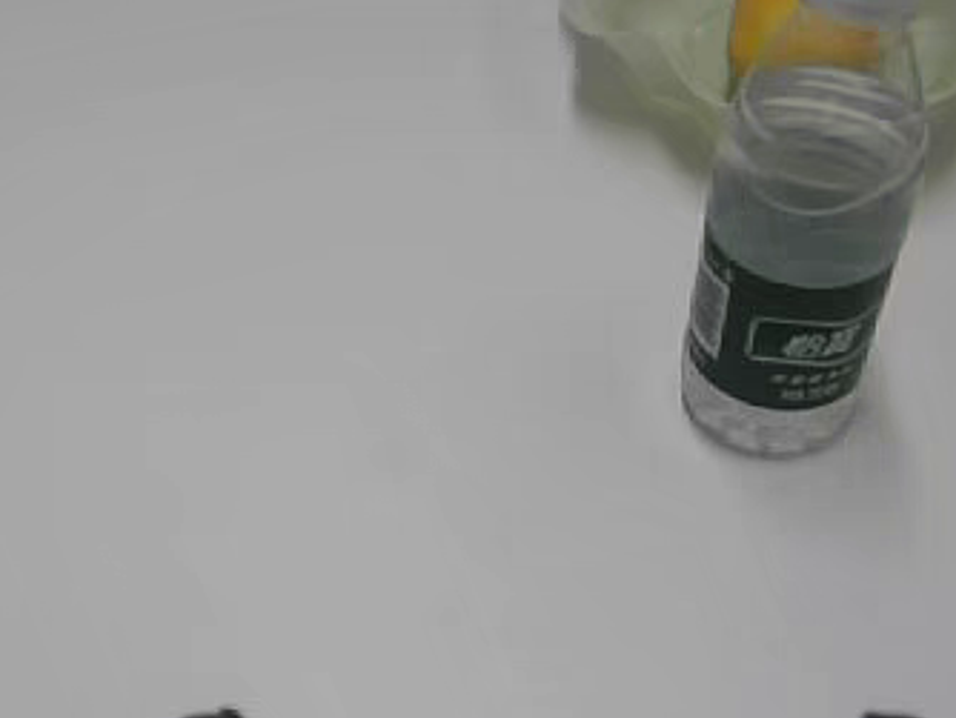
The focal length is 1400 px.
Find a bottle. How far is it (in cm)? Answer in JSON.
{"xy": [820, 153], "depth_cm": 37.1}
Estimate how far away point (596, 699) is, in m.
0.393
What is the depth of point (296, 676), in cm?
39.7
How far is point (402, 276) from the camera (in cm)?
51.0
